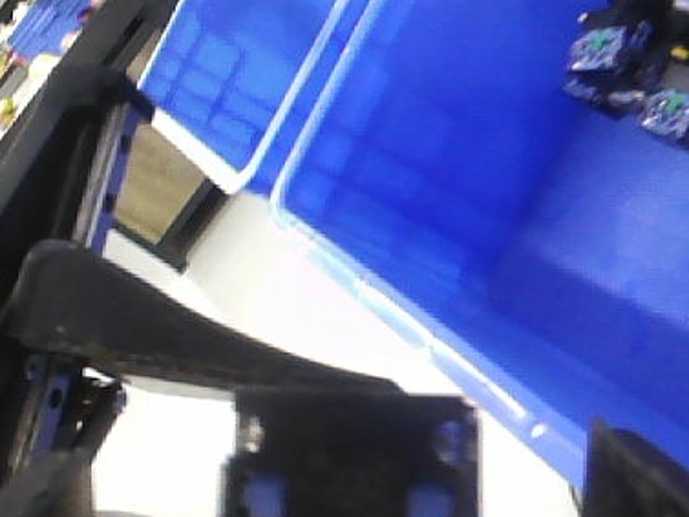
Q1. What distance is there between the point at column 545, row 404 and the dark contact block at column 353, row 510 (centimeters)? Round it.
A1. Straight line: 18 cm.

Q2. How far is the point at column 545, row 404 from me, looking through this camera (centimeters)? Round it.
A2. It's 28 cm away.

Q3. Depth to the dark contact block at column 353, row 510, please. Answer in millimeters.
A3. Depth: 118 mm.

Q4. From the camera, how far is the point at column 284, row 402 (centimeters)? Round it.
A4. 12 cm.

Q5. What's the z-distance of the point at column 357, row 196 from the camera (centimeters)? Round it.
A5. 53 cm, roughly.

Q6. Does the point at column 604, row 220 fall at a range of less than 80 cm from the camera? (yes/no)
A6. yes

